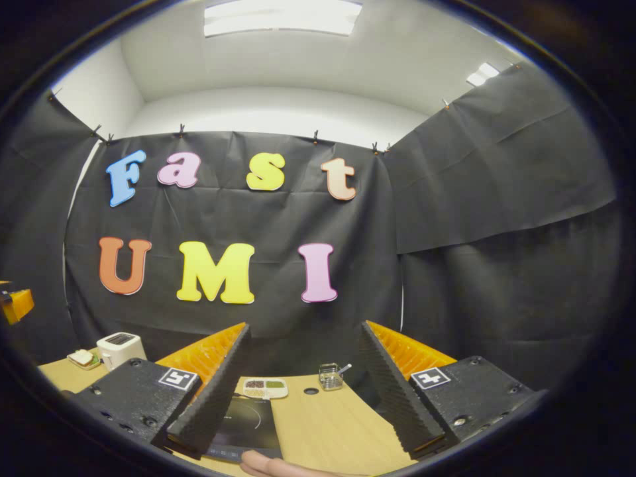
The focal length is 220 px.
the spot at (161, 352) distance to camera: 0.69 meters.
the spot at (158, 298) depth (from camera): 0.76 meters.
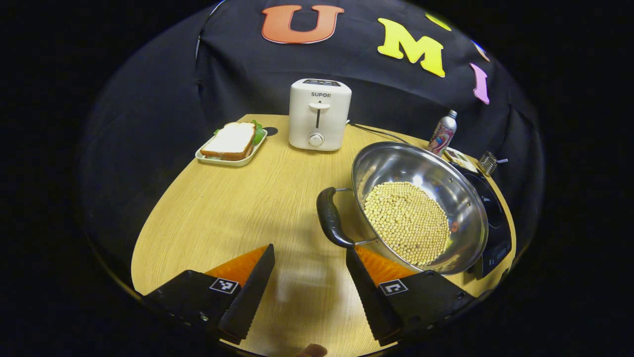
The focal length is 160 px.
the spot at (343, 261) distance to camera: 0.17 meters.
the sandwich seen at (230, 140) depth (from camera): 0.28 meters.
